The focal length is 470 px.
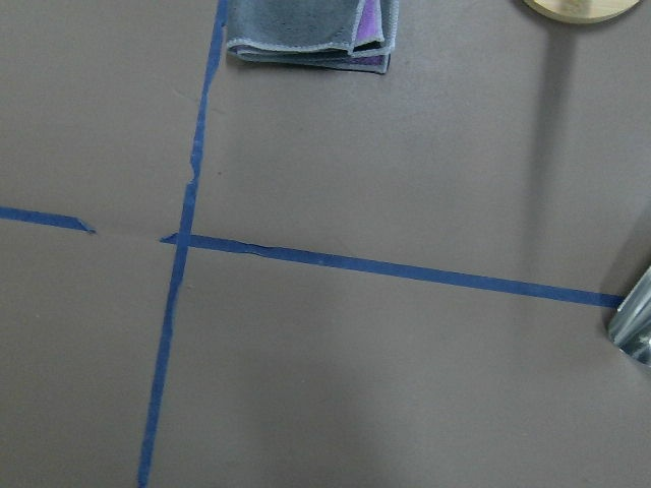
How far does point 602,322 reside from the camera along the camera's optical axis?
0.36m

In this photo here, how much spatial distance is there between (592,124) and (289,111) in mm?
238

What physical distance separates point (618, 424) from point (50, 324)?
455 millimetres

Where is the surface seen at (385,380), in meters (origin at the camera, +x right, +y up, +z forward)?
(0.045, -0.108, 0.368)

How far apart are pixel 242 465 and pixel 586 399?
27.1 cm

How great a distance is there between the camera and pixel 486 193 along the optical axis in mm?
369

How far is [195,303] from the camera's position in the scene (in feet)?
1.24

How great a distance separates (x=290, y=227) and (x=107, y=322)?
16.8 cm

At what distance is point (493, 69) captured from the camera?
37.2 centimetres

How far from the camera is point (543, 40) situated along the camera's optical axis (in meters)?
0.37

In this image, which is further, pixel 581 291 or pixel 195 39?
pixel 195 39

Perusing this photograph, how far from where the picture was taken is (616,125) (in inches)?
14.37

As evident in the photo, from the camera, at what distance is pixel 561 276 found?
0.36 meters

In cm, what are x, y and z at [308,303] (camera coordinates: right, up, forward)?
(-1.4, -4.8, 37.3)

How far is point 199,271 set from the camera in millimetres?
379

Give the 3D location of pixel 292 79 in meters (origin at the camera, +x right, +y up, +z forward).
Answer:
(-0.028, 0.132, 0.381)

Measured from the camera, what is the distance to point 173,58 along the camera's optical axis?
386 millimetres

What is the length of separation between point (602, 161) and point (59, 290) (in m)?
0.45

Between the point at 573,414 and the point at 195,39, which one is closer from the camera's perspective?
the point at 573,414

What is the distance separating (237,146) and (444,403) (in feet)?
0.85
